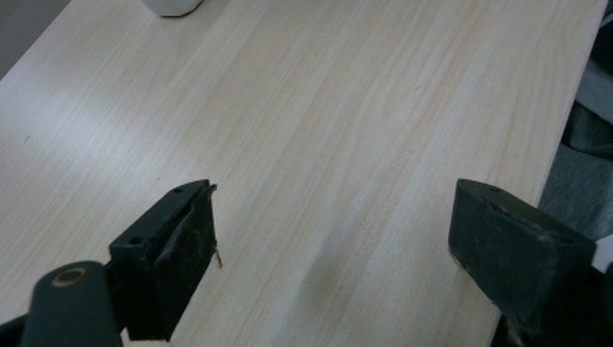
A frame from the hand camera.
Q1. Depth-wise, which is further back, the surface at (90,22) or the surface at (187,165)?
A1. surface at (90,22)

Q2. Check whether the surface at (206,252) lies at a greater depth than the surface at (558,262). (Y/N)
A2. Y.

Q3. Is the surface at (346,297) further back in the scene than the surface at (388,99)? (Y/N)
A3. N.

